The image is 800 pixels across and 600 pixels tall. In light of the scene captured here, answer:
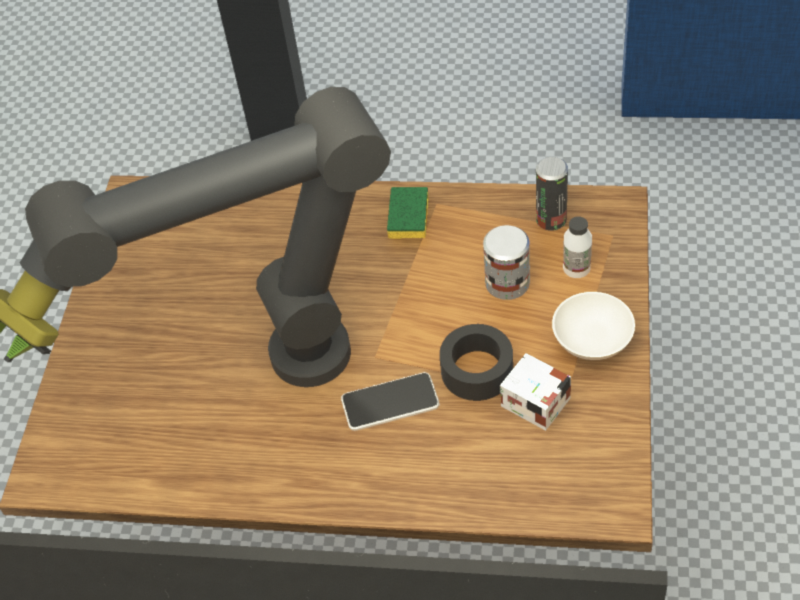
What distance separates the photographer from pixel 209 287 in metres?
2.200

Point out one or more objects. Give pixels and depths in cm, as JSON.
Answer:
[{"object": "can", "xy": [551, 193], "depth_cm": 213.4}]

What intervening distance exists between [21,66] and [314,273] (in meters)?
2.211

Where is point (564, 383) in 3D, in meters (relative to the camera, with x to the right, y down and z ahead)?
(0.249, 0.126, 1.945)

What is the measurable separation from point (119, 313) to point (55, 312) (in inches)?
41.71

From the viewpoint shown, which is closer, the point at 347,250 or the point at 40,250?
the point at 40,250

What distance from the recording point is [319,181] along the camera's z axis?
70.12 inches

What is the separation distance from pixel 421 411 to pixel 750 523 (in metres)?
1.000

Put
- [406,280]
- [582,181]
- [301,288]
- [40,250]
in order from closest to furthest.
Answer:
[40,250], [301,288], [406,280], [582,181]

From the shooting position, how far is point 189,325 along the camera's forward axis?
7.060 ft

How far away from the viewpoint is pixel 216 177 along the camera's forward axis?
5.671 feet

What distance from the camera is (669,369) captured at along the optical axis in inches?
114.76

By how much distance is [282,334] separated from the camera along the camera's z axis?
193.4 cm

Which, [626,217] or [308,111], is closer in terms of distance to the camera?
[308,111]

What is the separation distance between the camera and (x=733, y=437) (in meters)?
2.791

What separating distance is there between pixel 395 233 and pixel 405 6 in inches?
68.44

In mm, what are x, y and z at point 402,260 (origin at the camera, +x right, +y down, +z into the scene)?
(4, -68, 2201)

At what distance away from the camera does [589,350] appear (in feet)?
6.711
